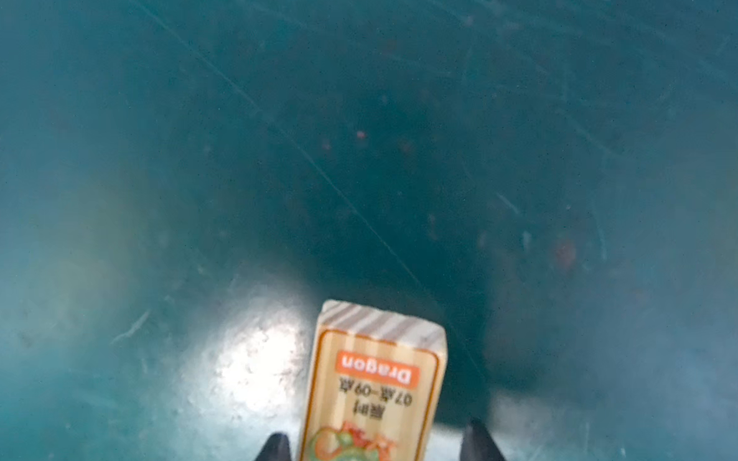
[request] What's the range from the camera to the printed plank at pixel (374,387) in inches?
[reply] 3.7 in
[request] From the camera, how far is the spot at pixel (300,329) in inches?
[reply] 4.2 in
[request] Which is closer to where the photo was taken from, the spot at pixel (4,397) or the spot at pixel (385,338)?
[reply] the spot at pixel (385,338)
